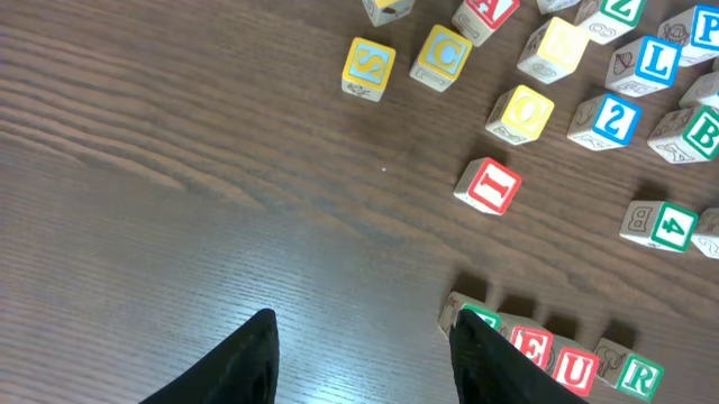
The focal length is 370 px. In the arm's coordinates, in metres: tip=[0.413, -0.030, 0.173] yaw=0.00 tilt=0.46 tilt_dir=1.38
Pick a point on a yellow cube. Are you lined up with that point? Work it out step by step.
Yellow cube: at (371, 57)
Going straight down, the gripper lands at: (338, 246)
Offset right in the image ≈ 0.020 m
Offset up in the image ≈ 0.130 m
Image right, in the arm's axes = (cos(yaw), sin(yaw)) = (cos(0.00), sin(0.00)) = (1.000, 0.000)
Image up, in the arm's axes = (-sin(yaw), cos(yaw)) = (0.000, 1.000)
Move = offset right * image right + offset up * image up = 0.020 * (1.000, 0.000) + 0.130 * (0.000, 1.000) = (0.020, 0.130) m
Goal = tip + move = (0.413, -0.030) + (0.020, 0.130) = (0.433, 0.100) m
Length of the move = sqrt(0.020^2 + 0.130^2) = 0.132 m
Lined up (within 0.02 m)? 0.132 >= 0.02, so no
